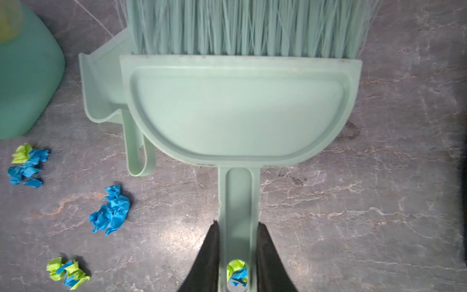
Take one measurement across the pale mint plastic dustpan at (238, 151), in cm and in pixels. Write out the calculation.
True size ≈ 10.3 cm
Edge pixels: (236, 259), (241, 56)
Apparent size = √((241 − 236)² + (259 − 56)²) = 203 px
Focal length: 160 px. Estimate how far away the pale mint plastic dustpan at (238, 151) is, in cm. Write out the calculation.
Depth = focal length × true size / apparent size = 160 × 10.3 / 203 = 8.1 cm
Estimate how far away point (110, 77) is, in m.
0.237
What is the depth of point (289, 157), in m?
0.088
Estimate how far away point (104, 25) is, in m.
0.244
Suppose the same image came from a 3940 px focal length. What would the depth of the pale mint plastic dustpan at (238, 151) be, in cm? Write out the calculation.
Depth = focal length × true size / apparent size = 3940 × 10.3 / 203 = 199.9 cm
